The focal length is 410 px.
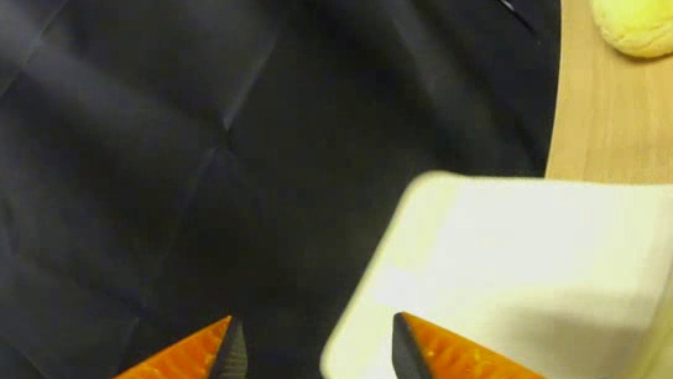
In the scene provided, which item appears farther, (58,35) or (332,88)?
(332,88)

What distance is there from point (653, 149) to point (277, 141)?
1.790ft

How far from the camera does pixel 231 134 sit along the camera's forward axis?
614mm

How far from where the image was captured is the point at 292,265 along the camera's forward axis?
649 millimetres

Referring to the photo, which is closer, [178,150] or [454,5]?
[178,150]

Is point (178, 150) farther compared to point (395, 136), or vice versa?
point (395, 136)

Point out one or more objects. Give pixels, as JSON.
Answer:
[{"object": "yellow round plush", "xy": [646, 0]}]

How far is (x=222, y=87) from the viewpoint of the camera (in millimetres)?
608

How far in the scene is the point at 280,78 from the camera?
2.148 ft

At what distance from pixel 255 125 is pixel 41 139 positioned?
341mm

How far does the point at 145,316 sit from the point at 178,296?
2.55 inches

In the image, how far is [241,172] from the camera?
2.035 ft

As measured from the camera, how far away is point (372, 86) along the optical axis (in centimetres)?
74.2

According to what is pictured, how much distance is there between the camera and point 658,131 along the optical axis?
0.35 meters

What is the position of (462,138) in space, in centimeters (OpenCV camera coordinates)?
(29.2, -13.2, 90.4)

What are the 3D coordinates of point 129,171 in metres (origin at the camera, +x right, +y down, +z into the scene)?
(-0.302, -0.025, 0.540)

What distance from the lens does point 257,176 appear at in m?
0.63

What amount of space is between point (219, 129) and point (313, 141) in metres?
0.16
